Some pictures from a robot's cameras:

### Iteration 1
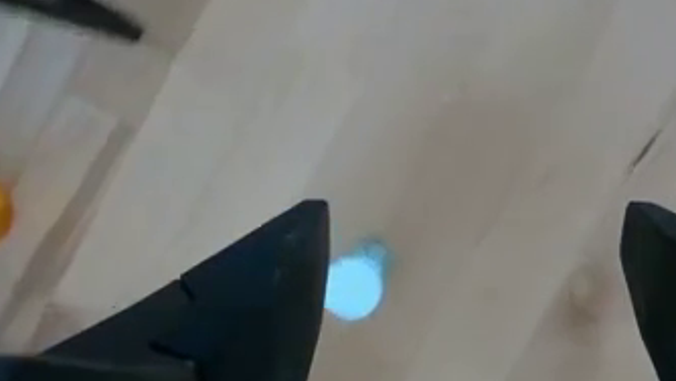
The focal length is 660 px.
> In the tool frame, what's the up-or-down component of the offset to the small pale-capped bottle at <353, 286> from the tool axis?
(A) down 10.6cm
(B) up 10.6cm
A
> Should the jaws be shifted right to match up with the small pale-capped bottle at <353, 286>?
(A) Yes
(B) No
B

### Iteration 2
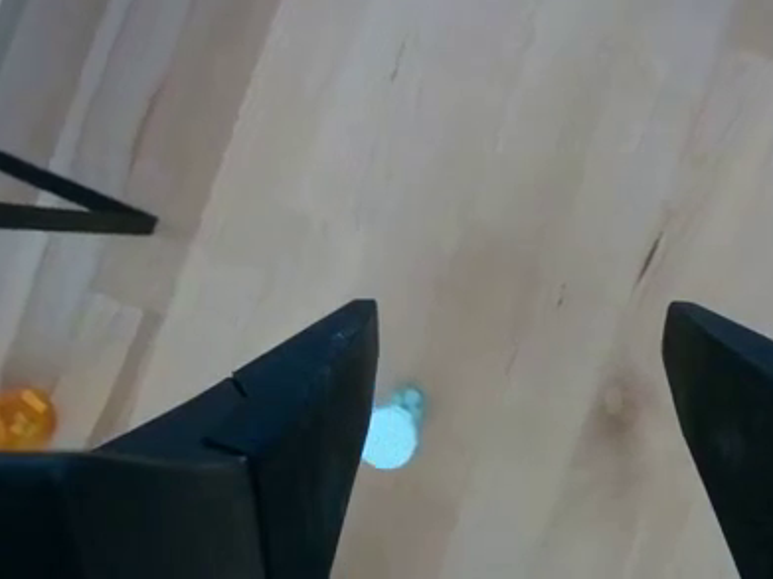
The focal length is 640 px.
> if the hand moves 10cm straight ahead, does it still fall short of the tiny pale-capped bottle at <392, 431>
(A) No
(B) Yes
B
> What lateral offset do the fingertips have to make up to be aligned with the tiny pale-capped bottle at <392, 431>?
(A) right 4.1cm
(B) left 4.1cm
B
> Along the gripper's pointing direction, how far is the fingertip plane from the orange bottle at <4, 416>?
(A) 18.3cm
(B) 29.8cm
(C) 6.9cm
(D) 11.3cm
A

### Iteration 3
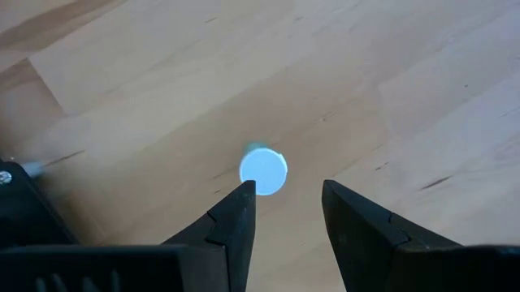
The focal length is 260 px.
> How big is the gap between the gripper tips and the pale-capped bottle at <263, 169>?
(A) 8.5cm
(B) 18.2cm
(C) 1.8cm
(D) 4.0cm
D

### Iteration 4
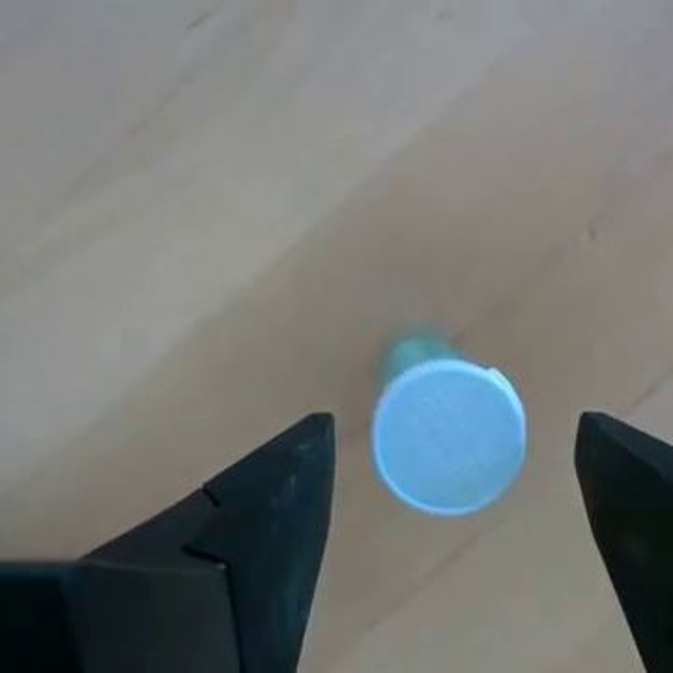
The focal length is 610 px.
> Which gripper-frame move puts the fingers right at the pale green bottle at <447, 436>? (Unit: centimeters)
Left 0.1cm, up 0.5cm and back 0.5cm

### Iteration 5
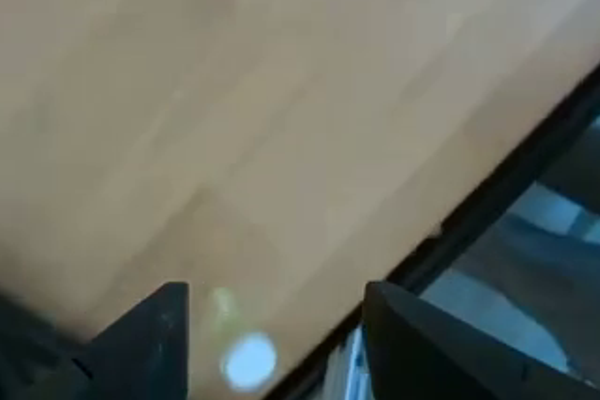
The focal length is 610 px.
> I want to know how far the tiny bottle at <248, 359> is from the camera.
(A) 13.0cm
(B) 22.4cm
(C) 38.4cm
C

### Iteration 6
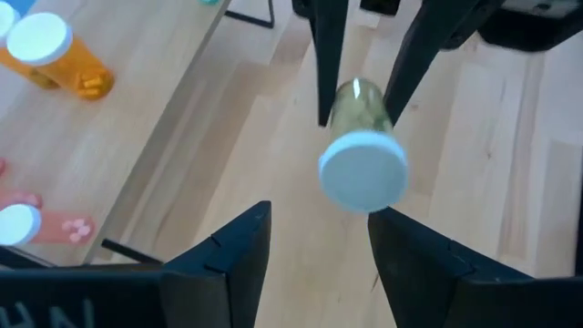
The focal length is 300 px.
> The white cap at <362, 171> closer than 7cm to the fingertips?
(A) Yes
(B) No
A
